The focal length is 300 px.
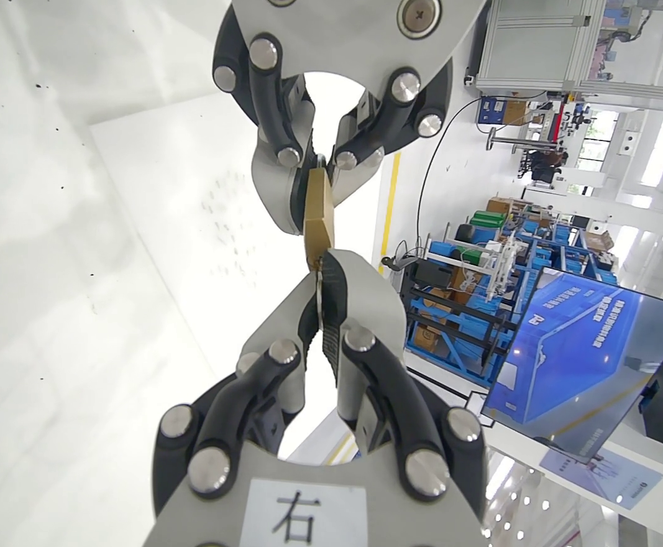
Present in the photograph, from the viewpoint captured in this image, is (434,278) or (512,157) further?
(512,157)

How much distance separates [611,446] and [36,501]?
12.415 feet

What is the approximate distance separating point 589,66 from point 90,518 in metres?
3.541

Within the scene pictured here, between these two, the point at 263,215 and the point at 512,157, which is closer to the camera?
the point at 263,215

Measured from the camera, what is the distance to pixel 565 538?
502.3 centimetres

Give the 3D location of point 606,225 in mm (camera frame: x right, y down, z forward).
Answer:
(5633, -969, 6011)

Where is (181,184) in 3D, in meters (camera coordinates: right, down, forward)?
(-0.125, -0.076, 0.237)

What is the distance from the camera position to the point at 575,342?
1.885 meters

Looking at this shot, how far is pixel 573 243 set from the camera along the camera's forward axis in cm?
514.7

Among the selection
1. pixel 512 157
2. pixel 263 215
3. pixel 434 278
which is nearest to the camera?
pixel 263 215

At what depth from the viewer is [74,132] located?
0.170 metres

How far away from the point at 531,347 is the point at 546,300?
1.242 ft

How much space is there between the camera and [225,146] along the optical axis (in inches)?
10.11

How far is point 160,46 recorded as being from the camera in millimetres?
191

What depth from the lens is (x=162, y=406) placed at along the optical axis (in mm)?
299

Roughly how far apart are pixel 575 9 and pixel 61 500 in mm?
3633

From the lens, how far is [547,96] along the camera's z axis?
2645 mm

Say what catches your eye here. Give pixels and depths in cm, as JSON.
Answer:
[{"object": "screen", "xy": [581, 358], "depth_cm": 189.2}, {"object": "lock", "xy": [319, 217], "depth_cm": 13.1}]
